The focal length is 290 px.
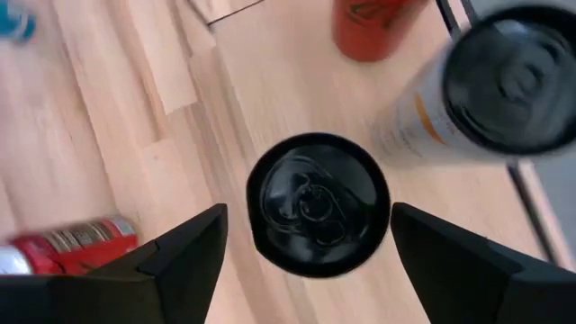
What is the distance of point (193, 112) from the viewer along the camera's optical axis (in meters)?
0.328

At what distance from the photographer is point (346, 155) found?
0.103 metres

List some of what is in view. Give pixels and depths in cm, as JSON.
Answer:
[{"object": "white-and-orange can", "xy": [514, 76], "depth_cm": 10.2}, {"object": "black-topped can", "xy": [318, 204], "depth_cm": 10.1}]

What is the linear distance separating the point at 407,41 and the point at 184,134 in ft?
0.800

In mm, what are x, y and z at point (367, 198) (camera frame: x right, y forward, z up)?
(28, 102, -12)

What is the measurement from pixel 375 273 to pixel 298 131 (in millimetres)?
141

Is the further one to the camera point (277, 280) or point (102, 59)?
point (102, 59)

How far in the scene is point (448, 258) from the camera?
0.249ft

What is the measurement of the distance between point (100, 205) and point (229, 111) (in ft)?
0.621

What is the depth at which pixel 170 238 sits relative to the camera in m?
0.076

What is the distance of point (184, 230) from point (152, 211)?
0.281 meters

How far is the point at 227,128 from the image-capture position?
32.2 centimetres

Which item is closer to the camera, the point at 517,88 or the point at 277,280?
the point at 517,88

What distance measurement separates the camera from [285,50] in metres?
0.271

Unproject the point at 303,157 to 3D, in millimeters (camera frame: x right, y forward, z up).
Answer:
(6, 104, 2)

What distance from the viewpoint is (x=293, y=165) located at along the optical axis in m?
0.104

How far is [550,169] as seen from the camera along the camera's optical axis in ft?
0.963

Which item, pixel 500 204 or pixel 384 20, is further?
pixel 500 204
